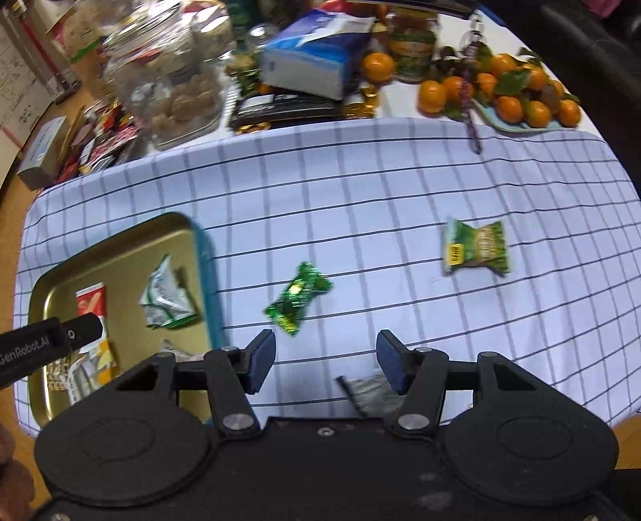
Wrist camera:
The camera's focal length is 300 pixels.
1. What distance separates the spot at <240, 72> from the camera, in centimeters?
34.6 centimeters.
2. Depth reading at the white tablecloth @ <361, 192>, in centimeters?
29.5 centimeters.
3. Has the shiny green candy @ <299, 297> got more than 40 centimeters of space between it and the camera? Yes or no?
No.
4. Q: distance between the shiny green candy @ <299, 297> and the white tablecloth @ <361, 192>, in centimeters?
12.4 centimeters.
5. Pick the farther one: the spot at <134, 89> or the spot at <217, 106>.
The spot at <217, 106>.
